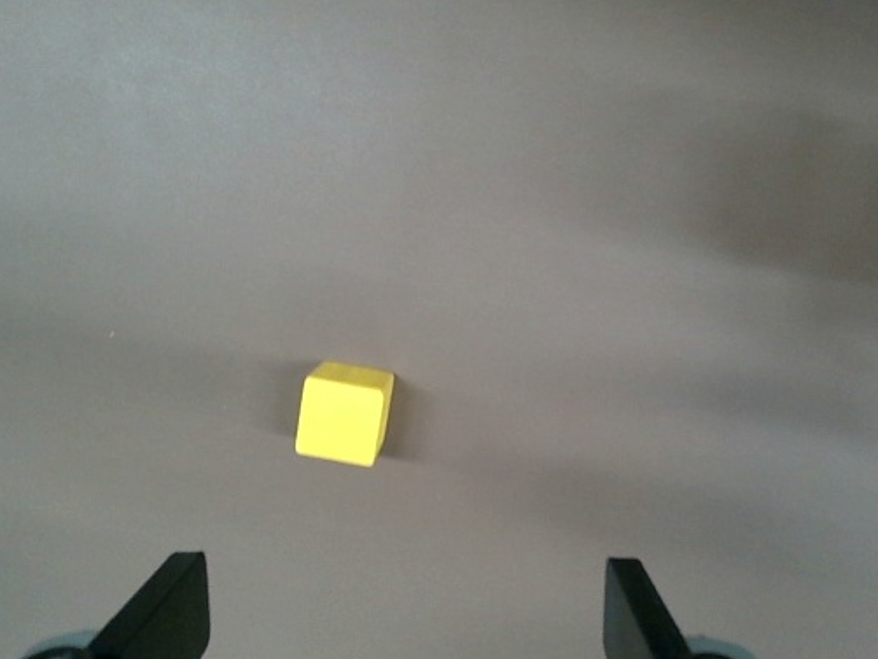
Operator: How far should the hand move laterally to line up with the block at x=343, y=415?
[1] 6 cm to the right
[2] 6 cm to the left
Robot: 2
Operator: Measured only along the gripper's pointing direction, how far away from the fingertips is the block at x=343, y=415?
[1] 12 cm
[2] 25 cm
Robot: 2
